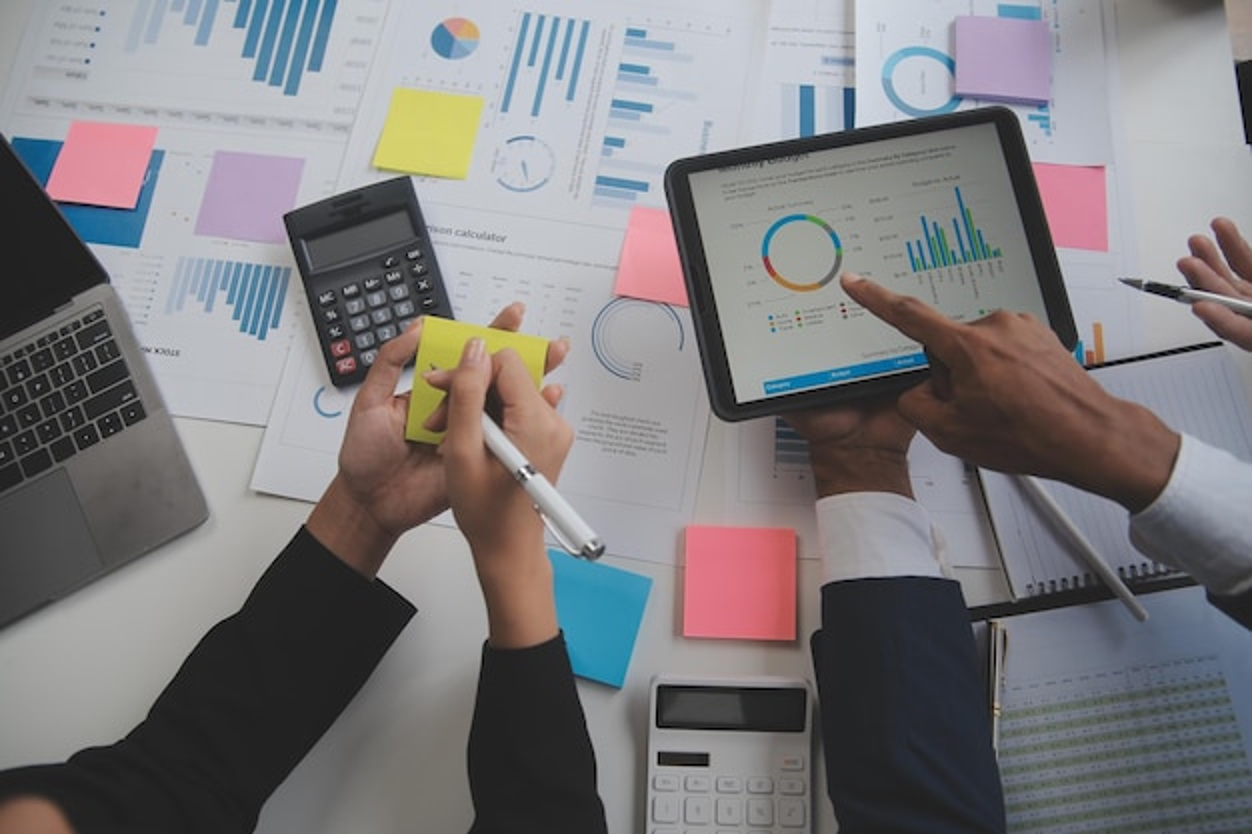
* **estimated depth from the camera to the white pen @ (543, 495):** 62.9cm
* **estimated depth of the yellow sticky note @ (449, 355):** 71.8cm
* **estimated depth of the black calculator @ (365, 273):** 83.2cm
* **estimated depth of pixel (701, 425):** 80.3cm
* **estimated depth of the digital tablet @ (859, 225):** 74.3cm
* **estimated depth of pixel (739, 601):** 76.7cm
